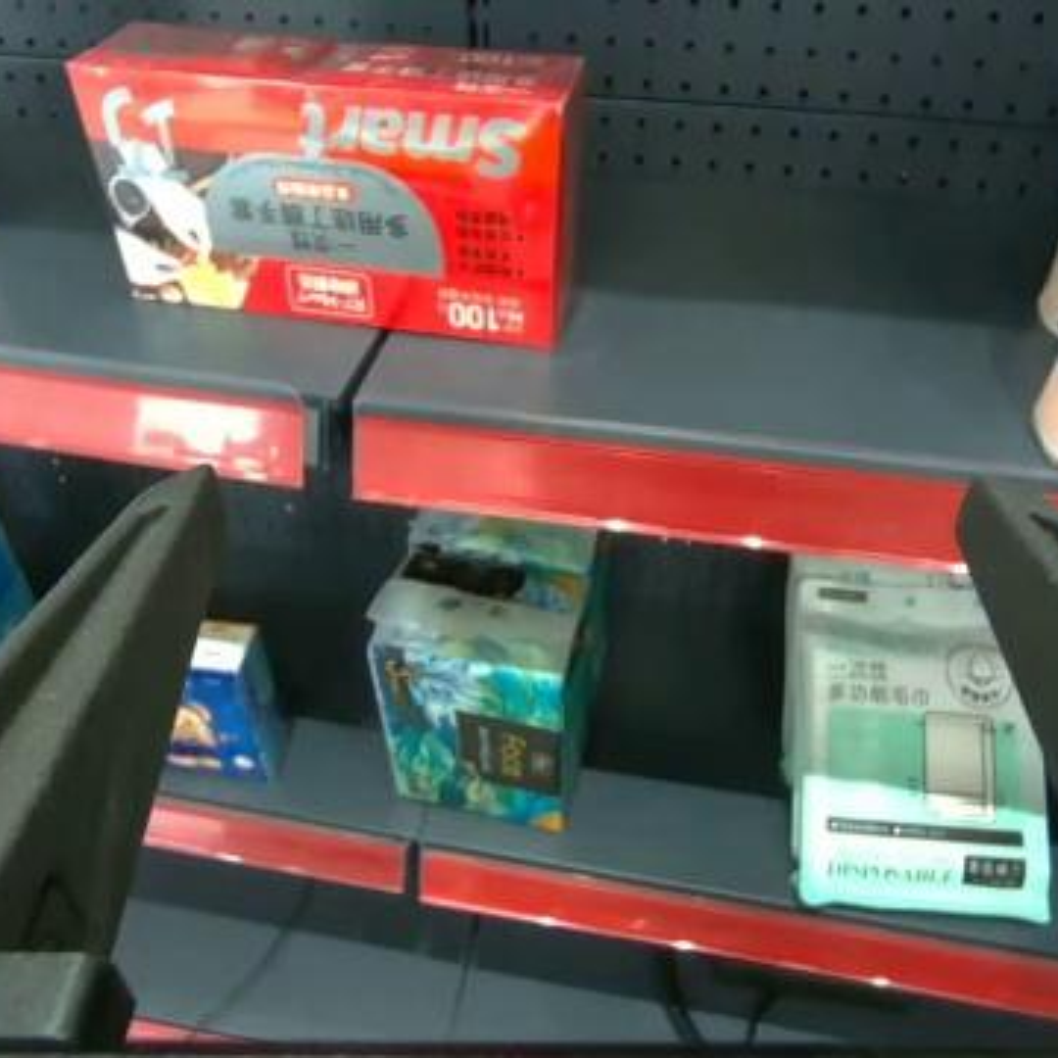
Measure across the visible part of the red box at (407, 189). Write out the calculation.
Real size ≈ 23.0 cm
Edge pixels: (99, 166), (574, 202)
Size in pixels = sqrt((574 - 99)^2 + (202 - 166)^2) = 476 px
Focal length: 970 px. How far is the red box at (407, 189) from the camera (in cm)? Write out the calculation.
Depth = focal length * real size / size in pixels = 970 * 23.0 / 476 = 46.9 cm
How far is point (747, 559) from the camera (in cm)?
80.2
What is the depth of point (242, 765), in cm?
71.1
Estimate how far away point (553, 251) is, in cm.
45.5
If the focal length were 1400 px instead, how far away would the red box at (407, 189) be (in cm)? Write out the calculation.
Depth = focal length * real size / size in pixels = 1400 * 23.0 / 476 = 67.6 cm
